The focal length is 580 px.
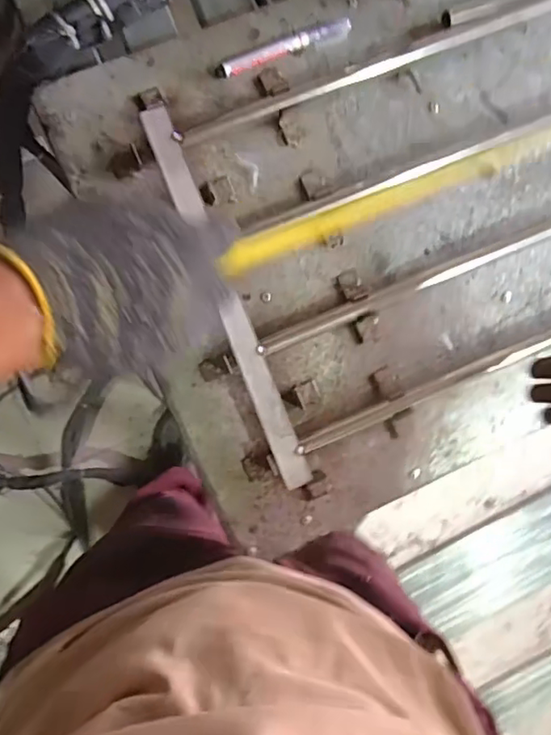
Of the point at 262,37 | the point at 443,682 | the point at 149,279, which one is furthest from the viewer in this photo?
the point at 262,37

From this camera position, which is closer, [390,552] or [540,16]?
[540,16]

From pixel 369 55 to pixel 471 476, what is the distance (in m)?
1.21

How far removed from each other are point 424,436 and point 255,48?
15.75 inches

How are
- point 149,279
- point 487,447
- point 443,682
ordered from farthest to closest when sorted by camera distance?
1. point 487,447
2. point 443,682
3. point 149,279

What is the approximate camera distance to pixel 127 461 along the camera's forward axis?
1348 millimetres

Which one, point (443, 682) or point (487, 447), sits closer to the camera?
point (443, 682)

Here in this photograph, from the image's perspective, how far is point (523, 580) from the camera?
1597 mm

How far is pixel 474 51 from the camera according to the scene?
0.55 metres

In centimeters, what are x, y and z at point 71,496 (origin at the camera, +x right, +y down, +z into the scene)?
(-47.9, 30.2, 135.9)

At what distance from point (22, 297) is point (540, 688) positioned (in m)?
1.81

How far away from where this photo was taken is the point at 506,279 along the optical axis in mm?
580

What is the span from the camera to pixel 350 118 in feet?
1.80

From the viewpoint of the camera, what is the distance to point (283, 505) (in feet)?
1.83

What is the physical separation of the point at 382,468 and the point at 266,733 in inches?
12.69

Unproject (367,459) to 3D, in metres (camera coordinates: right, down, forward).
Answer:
(0.090, 0.090, 0.569)

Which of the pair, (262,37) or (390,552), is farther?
(390,552)

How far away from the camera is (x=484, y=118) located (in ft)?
1.85

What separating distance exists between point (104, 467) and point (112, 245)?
1128 mm

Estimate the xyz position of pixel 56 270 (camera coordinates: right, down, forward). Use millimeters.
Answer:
(-102, -45, 268)

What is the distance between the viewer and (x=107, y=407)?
1390mm

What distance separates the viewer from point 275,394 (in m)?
0.53

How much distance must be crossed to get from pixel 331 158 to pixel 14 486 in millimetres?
1075
